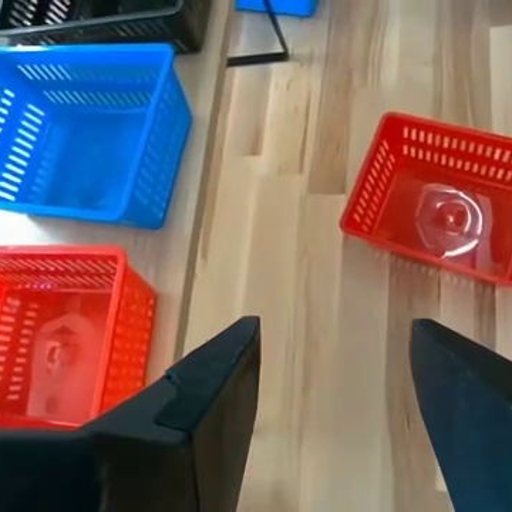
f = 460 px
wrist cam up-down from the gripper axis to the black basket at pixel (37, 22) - 109 mm up
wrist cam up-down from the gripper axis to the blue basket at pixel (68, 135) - 25 mm up
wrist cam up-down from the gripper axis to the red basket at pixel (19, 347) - 109 mm down
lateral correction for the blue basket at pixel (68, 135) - 193 mm left
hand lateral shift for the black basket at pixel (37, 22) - 217 mm left
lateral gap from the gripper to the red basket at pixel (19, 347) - 207 mm left
